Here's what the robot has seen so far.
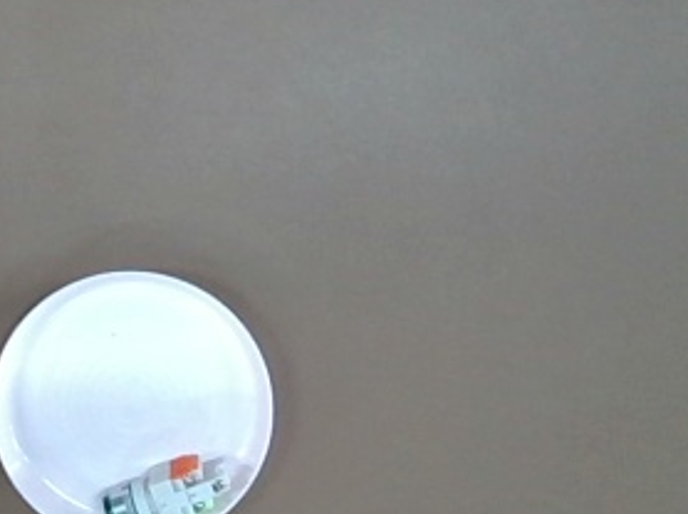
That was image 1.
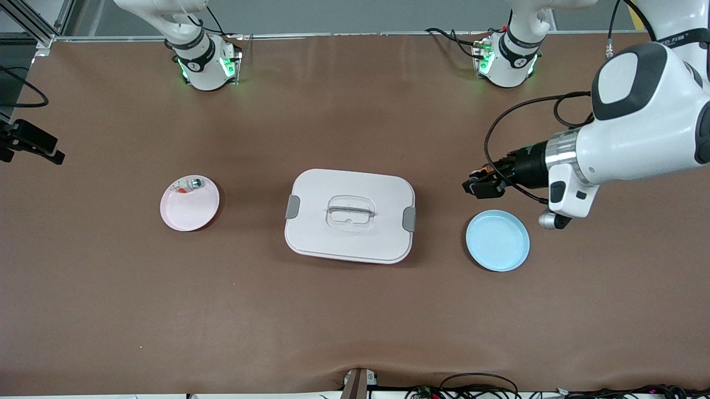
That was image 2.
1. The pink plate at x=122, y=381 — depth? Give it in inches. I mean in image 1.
Roughly 24.3 in.
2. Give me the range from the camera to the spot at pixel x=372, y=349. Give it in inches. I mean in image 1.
Roughly 25.5 in.
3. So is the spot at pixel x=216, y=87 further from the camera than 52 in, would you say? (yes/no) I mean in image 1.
No.
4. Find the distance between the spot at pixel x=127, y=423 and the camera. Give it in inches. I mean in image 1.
Roughly 24.5 in.
